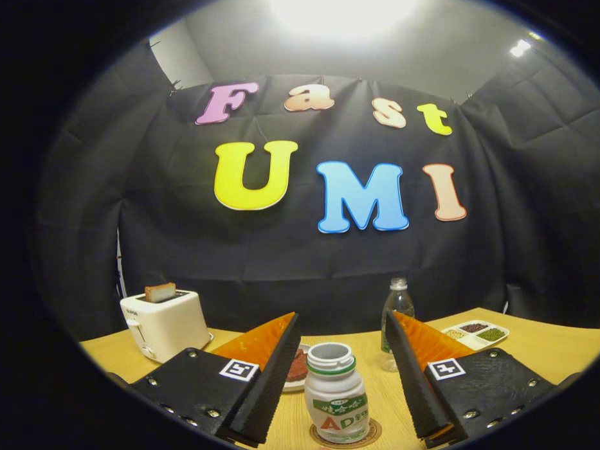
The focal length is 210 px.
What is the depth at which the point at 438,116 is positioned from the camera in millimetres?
803

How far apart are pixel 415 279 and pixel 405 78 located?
1231 millimetres

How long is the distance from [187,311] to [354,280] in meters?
0.498

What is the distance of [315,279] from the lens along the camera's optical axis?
2.069ft

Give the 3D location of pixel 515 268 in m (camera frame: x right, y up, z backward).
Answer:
(0.950, -0.225, -0.553)

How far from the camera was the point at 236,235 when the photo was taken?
2.173 ft

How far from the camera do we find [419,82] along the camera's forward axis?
806 mm

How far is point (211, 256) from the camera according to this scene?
64.5 centimetres

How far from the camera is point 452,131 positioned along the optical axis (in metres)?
0.784

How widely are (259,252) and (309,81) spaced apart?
961 mm

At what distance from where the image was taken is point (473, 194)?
71.4cm

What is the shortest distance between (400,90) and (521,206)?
0.950 meters

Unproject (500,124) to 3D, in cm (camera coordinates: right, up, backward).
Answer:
(94.3, 62.0, -56.5)

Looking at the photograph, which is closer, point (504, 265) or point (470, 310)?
point (470, 310)

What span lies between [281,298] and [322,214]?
334 mm

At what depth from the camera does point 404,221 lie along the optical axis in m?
0.683

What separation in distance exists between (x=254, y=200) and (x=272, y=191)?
0.069 m

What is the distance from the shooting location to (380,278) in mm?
635

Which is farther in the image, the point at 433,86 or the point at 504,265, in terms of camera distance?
the point at 433,86

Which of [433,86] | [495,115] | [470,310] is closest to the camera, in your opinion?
[470,310]

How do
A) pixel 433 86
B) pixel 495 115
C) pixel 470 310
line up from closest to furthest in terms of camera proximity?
pixel 470 310 → pixel 495 115 → pixel 433 86

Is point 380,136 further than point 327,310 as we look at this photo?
Yes

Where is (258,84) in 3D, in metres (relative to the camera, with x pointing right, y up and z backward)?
(-0.267, 0.815, -0.837)
